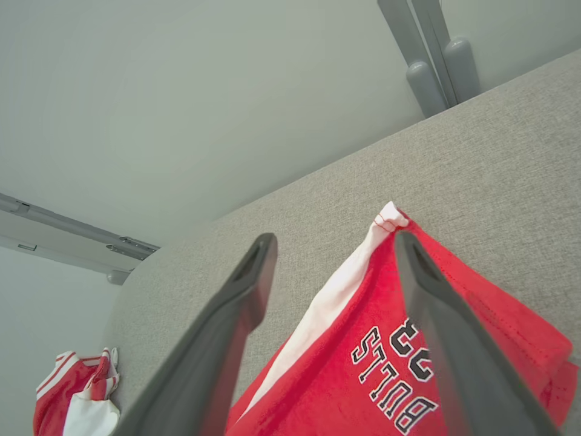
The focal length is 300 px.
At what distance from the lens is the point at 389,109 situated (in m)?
0.550

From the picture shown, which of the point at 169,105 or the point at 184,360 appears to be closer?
the point at 184,360

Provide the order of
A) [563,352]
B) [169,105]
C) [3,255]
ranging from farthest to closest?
[3,255] > [169,105] > [563,352]

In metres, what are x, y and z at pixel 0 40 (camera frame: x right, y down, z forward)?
(-0.453, -0.278, 0.487)

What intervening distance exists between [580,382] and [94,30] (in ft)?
2.181

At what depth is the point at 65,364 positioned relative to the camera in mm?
419

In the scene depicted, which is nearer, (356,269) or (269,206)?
(356,269)

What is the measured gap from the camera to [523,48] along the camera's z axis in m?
0.426

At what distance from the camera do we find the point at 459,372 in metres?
0.058

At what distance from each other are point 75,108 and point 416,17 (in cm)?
62.1

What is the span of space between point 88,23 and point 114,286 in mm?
710

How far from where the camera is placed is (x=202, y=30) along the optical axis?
0.458 meters

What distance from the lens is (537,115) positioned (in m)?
0.206

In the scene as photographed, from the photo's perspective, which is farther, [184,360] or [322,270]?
[322,270]

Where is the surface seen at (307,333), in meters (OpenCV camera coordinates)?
(0.013, 0.086, 0.220)

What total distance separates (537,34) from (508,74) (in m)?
0.068

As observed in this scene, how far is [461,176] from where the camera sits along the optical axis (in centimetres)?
22.4

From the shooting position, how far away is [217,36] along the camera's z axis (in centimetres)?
46.1

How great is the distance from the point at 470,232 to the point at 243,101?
1.558ft

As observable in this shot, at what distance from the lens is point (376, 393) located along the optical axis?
0.184 meters

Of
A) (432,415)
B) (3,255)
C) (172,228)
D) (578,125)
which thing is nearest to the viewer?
(432,415)

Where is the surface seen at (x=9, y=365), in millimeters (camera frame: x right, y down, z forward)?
(-609, 320, 684)

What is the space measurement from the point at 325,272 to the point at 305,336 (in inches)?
2.46
